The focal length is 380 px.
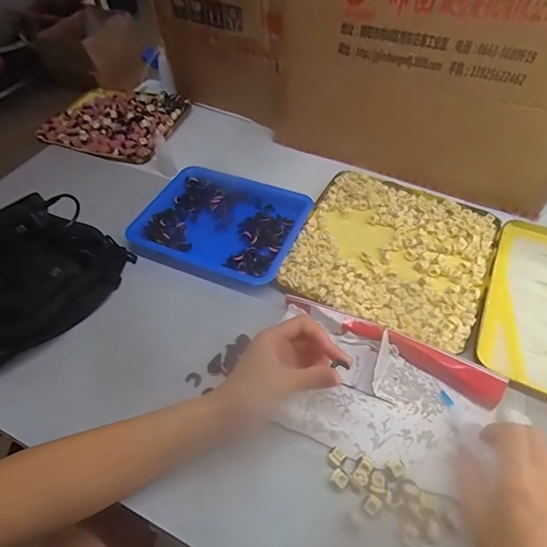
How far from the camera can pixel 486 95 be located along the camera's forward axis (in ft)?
1.572

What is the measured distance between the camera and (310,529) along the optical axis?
0.322 metres

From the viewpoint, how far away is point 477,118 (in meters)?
0.499

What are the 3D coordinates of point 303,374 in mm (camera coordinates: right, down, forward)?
(25, 84, 312)

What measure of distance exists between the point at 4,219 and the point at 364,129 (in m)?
0.503

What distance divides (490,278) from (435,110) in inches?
9.56

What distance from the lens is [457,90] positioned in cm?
49.1

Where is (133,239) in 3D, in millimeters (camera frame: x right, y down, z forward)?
(-186, -46, 497)

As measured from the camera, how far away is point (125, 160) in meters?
0.631

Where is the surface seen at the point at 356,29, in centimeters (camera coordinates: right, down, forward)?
(10.8, -31.6, 48.7)

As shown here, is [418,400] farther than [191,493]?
Yes

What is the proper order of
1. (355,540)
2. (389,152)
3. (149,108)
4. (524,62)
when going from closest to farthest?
(355,540)
(524,62)
(389,152)
(149,108)

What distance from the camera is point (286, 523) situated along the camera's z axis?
326 mm

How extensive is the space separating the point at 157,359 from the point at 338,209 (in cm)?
31.7

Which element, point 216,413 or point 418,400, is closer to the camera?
point 216,413

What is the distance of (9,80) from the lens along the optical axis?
5.845 feet

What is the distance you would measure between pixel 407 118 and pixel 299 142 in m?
0.174

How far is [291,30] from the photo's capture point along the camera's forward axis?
538 millimetres

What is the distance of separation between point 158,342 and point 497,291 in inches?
16.02

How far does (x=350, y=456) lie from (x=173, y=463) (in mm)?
160

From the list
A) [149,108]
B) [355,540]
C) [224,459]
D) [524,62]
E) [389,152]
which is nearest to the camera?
[355,540]

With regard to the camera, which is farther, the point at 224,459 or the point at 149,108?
the point at 149,108

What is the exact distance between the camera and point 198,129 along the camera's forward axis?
694mm
